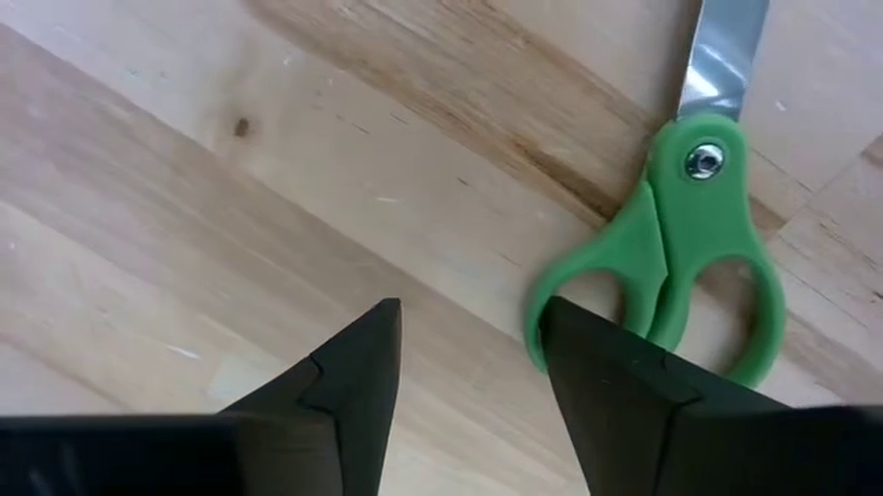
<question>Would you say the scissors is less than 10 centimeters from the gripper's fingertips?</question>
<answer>yes</answer>
